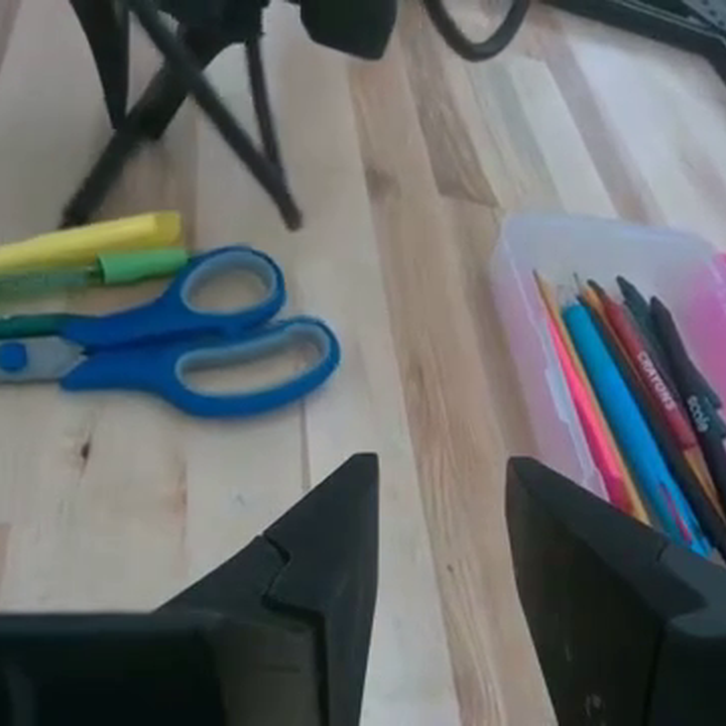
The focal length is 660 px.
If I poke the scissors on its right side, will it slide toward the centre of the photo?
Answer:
no
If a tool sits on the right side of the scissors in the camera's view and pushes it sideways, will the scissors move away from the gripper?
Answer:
yes
